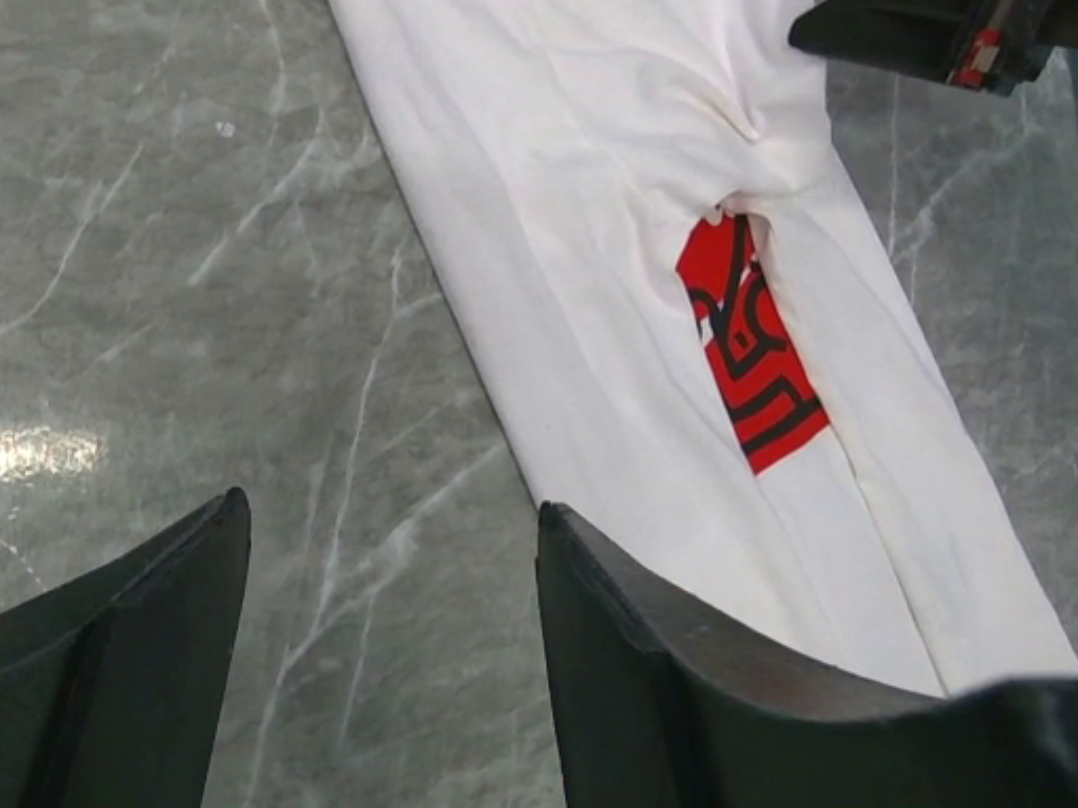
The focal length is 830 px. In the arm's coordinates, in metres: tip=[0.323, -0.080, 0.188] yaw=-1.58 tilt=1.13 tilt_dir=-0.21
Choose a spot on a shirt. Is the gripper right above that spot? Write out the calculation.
Shirt: pixel (595, 119)
Spot straight below the gripper: (227, 553)
Error right in the image: about 0.157 m
Error up in the image: about 0.206 m
Image right, in the arm's axes = (cos(yaw), sin(yaw)) = (cos(-1.58), sin(-1.58)) = (-0.009, -1.000)
Image up, in the arm's axes = (-sin(yaw), cos(yaw)) = (1.000, -0.009)
Move = error right * image right + error up * image up = 0.157 * (-0.009, -1.000) + 0.206 * (1.000, -0.009) = (0.205, -0.159) m
Target = tip + move = (0.323, -0.080) + (0.205, -0.159) = (0.528, -0.239) m
Distance to move = sqrt(0.205^2 + (-0.159)^2) = 0.259 m
Lined up (within 0.02 m)? 0.259 >= 0.02, so no
